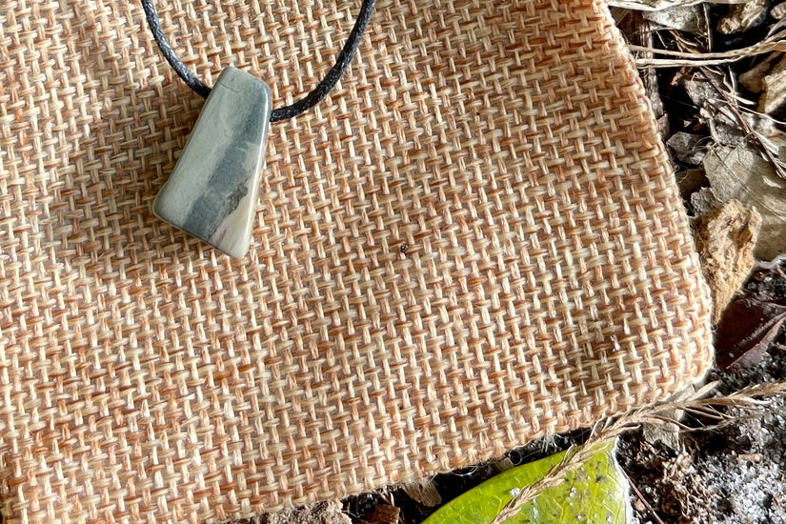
Tell me how far into the scene the polished stone pendant @ column 220, row 165 sits, measured from the camera. Report lengths in centimeters. Reply in plain English.
Answer: It's roughly 25.5 centimeters from the lens.
How far does the camera sit from the point at column 84, row 138? Report lengths in centimeters. Reply in plain English.
Answer: Close to 26.3 centimeters.
I need the actual distance from the point at column 522, row 468 to the polished stone pendant @ column 220, row 165, not the on-screen one. Report lengths in centimeters. Reply in plain English.
Answer: 6.3 centimeters
Taking depth into account, what's the distance between the point at column 784, row 118 and the point at column 157, row 191? Report lengths in centimeters. Reply in plain English.
Answer: The distance is about 9.7 centimeters.
Depth estimate for the point at column 522, row 468, please. Report lengths in centimeters. Reply in plain English.
Answer: Close to 27.2 centimeters.
Along the viewing direction, how far away is the point at column 784, row 118? Report lengths in centimeters. Reply in plain English.
Answer: It's about 29.0 centimeters away.
